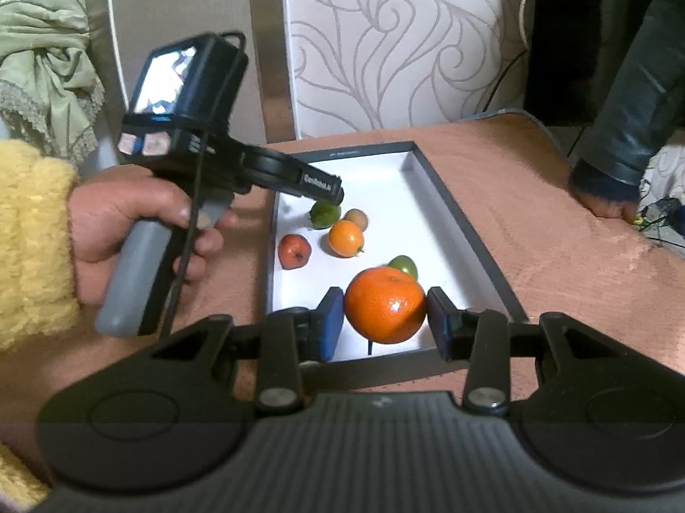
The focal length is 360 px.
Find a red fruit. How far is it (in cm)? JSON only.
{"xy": [294, 251], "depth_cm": 30.6}
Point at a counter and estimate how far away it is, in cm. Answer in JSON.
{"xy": [594, 268], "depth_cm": 31.1}
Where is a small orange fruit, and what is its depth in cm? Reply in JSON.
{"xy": [346, 238], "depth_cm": 32.1}
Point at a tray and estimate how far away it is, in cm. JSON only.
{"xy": [469, 232], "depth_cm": 31.1}
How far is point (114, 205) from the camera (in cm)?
15.6
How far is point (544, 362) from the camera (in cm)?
7.5
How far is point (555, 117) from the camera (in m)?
0.67
